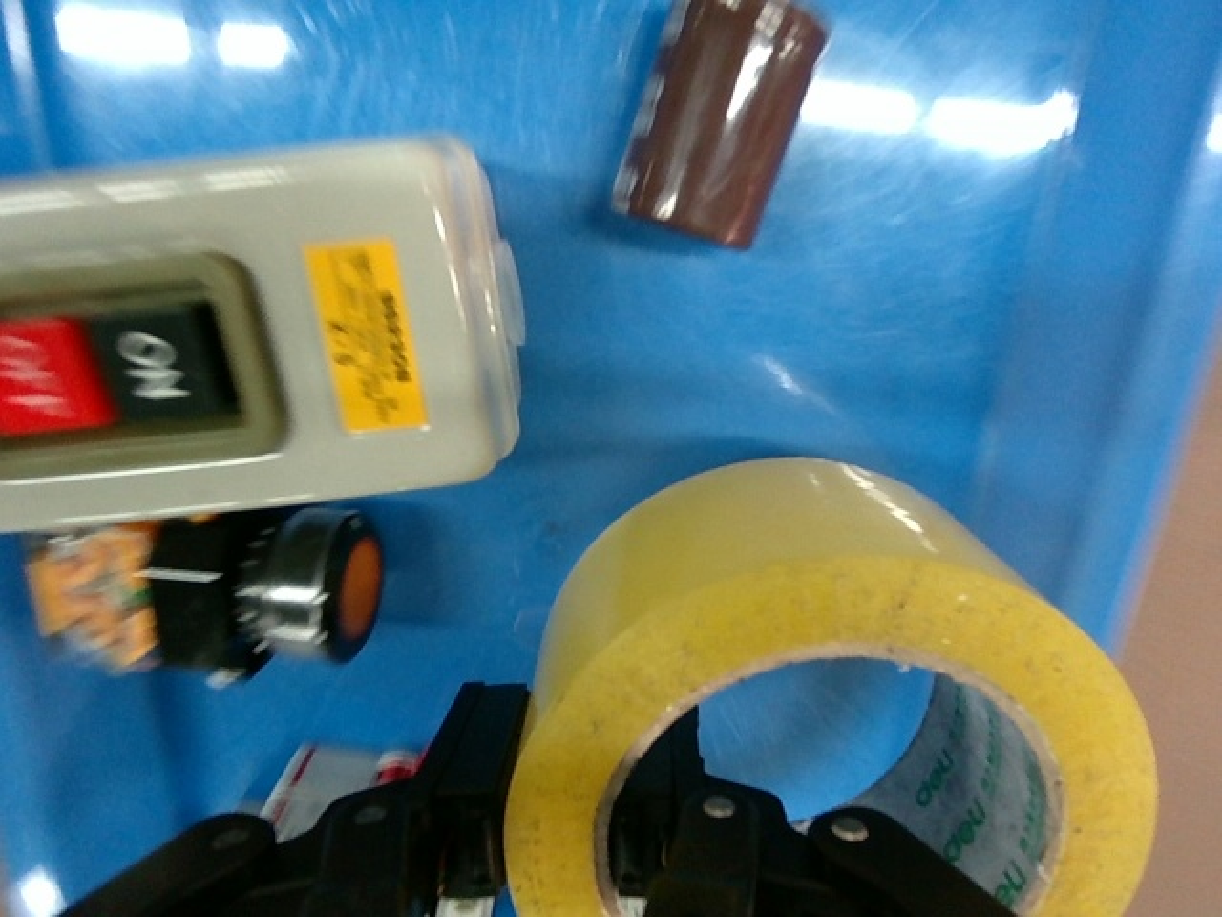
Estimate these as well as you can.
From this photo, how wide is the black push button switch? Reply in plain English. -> Maybe 0.019 meters.
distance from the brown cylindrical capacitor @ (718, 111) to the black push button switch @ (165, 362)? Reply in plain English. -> Close to 0.102 meters.
